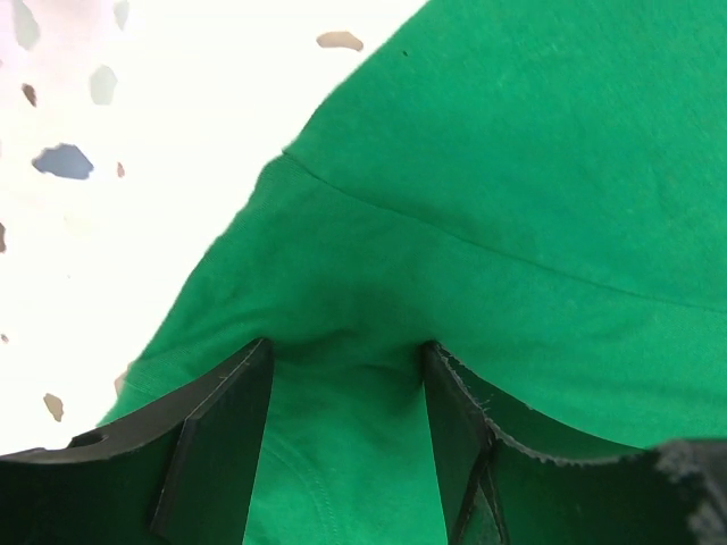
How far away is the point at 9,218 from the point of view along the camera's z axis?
0.149m

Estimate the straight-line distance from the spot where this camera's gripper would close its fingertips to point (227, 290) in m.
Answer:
0.045

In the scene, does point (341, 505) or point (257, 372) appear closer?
point (257, 372)

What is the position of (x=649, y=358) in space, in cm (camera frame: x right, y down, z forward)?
(9.5, 2.8, 15.0)

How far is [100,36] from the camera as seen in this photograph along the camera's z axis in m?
0.132

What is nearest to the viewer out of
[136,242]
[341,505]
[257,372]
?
[257,372]

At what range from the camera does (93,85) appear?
5.34 inches

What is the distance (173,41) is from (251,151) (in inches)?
1.52

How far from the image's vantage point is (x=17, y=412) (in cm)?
17.0

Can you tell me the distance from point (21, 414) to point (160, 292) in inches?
3.19

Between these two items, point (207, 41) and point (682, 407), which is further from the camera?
point (682, 407)

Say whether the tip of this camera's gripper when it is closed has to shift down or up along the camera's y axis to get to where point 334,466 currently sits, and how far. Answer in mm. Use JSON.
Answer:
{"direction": "down", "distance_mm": 48}

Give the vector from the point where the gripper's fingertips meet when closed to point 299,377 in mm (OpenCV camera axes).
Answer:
(-17, 12, 10)

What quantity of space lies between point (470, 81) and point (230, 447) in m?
0.121

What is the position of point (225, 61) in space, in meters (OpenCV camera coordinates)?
(-0.044, -0.064, 0.131)

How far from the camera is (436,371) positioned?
121mm

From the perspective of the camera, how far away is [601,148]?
0.435ft

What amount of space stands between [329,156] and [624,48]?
91 mm

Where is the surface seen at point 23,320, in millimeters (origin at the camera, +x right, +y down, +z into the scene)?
(-126, 16, 159)

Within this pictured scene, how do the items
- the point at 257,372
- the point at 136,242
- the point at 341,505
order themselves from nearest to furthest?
the point at 257,372, the point at 136,242, the point at 341,505

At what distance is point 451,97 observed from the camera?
0.134m

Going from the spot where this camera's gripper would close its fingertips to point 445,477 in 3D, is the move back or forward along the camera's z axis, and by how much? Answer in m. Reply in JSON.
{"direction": "back", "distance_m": 0.040}

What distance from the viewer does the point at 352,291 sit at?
147mm

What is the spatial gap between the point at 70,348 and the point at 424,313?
0.129 metres

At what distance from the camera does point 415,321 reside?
150mm

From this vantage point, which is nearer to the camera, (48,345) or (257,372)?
(257,372)

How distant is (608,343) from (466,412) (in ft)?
0.288
